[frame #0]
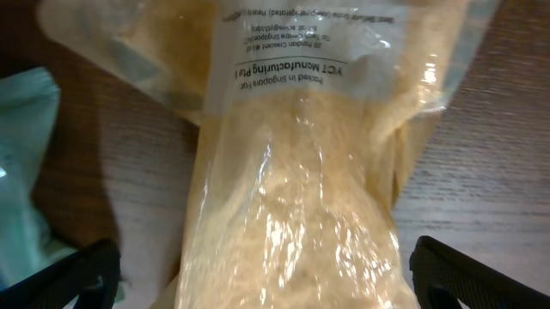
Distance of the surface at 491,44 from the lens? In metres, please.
0.108
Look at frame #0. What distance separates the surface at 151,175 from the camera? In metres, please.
0.125
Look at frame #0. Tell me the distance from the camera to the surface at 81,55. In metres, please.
0.102
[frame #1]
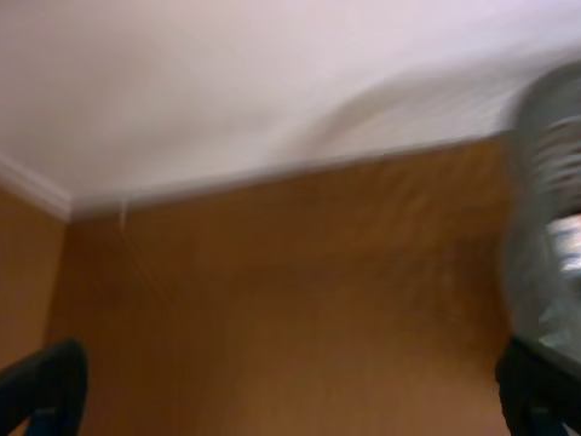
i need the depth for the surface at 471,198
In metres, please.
0.537
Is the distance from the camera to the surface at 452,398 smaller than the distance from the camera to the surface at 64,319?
Yep.
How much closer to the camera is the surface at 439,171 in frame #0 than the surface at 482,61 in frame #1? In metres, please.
0.302
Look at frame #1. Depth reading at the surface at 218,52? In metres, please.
0.409
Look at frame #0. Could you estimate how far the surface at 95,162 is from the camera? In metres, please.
0.121
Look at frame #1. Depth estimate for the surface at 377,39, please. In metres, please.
0.402
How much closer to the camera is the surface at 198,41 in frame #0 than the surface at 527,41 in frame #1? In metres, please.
0.307
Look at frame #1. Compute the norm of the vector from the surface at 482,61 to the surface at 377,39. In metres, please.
0.131
